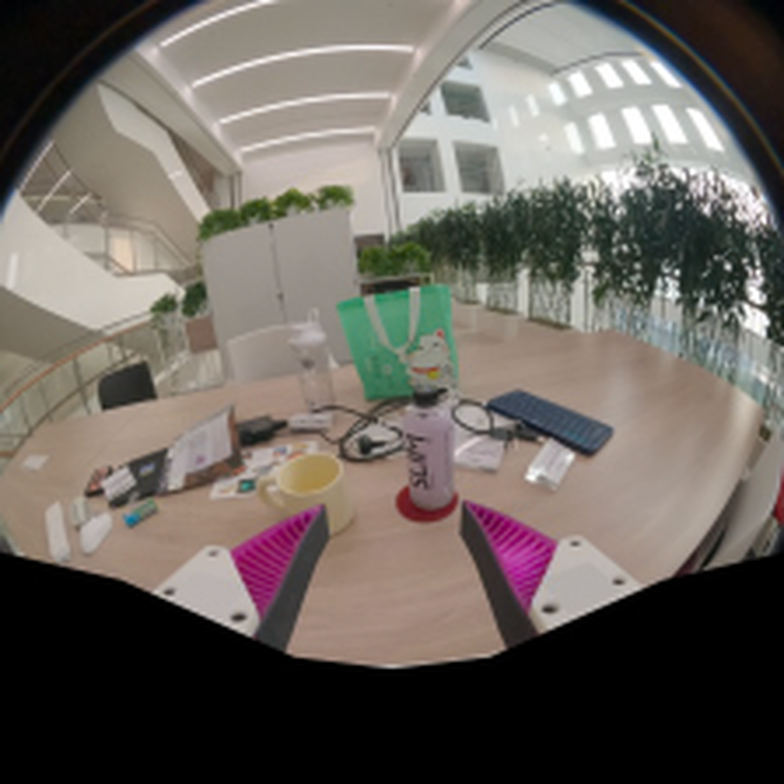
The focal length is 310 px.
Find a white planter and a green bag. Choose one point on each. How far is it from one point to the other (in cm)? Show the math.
White planter: pixel (495, 323), depth ≈ 339.1 cm
Green bag: pixel (397, 341), depth ≈ 70.7 cm
Offset across the image ≈ 135.2 cm
Depth offset = 339.1 - 70.7 = 268.4 cm
Distance = √(offset across the image² + depth offset²) = √(135.2² + 268.4²) = 300.5 cm
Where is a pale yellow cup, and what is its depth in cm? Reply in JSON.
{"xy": [302, 484], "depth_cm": 41.4}
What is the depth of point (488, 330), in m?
3.579
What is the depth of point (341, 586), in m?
0.295
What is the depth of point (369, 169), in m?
6.021
